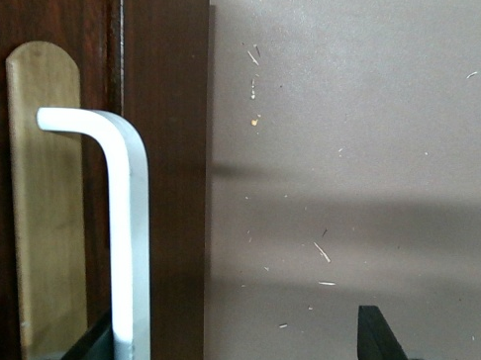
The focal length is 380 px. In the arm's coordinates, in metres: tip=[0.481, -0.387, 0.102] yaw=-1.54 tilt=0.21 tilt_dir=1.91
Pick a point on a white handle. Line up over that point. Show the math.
White handle: at (129, 254)
Where the gripper would land: (287, 234)
Offset right in the picture ≈ -0.025 m
Offset up in the picture ≈ 0.043 m (measured in the arm's xy plane; from this camera angle, the point appears below the landing spot)
Picture right, in the arm's axes = (cos(yaw), sin(yaw)) = (cos(-1.54), sin(-1.54)) = (0.031, -1.000)
Picture up, in the arm's axes = (-sin(yaw), cos(yaw)) = (1.000, 0.031)
Move = offset right × picture right + offset up × picture up = -0.025 × (0.031, -1.000) + 0.043 × (1.000, 0.031) = (0.042, 0.026) m
Goal = tip + move = (0.481, -0.387) + (0.042, 0.026) = (0.523, -0.361) m
Length of the move = √(0.042² + 0.026²) = 0.049 m
Lined up before the move (within 0.02 m)? 0.049 ≥ 0.02, so no
